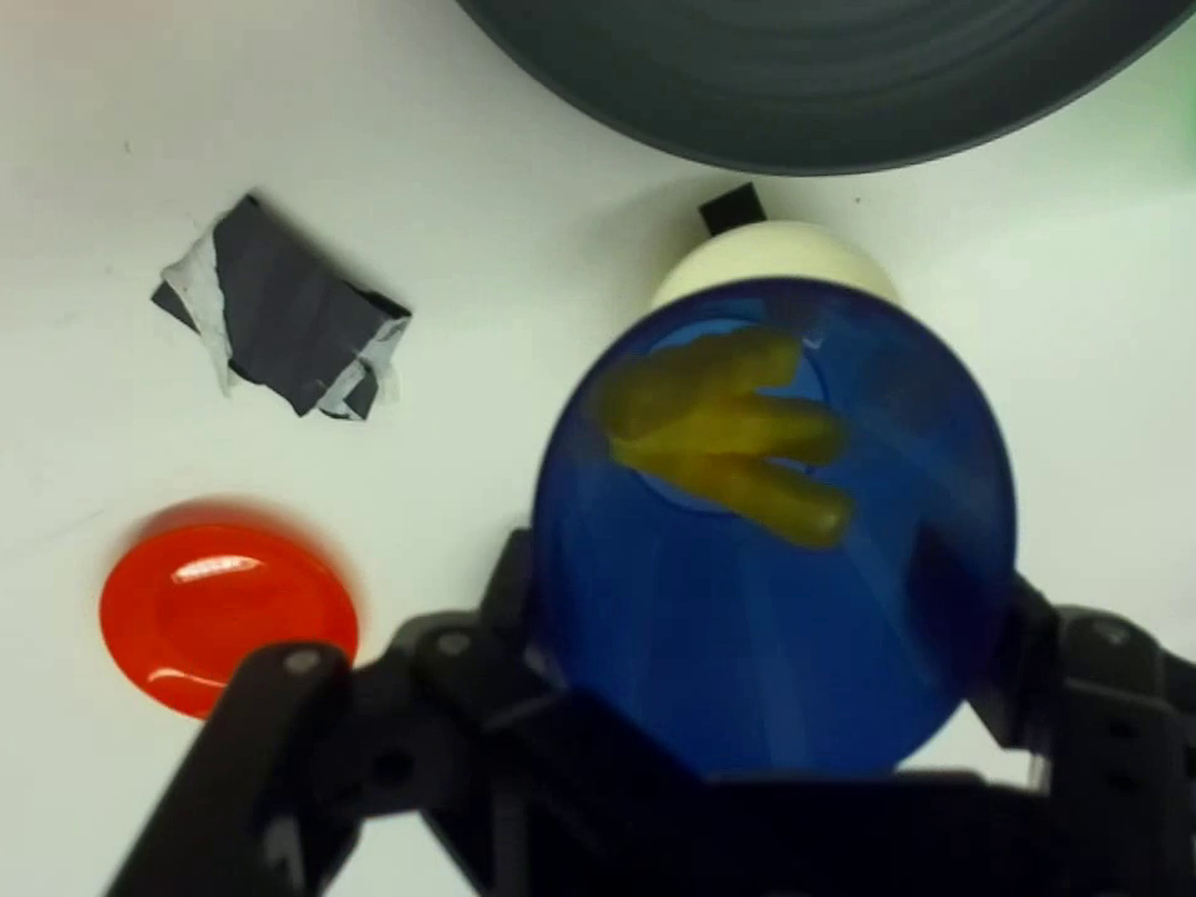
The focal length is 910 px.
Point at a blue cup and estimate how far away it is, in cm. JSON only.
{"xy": [792, 655], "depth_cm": 16.2}
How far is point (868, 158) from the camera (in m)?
0.252
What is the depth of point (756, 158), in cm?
25.2
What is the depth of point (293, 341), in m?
0.303
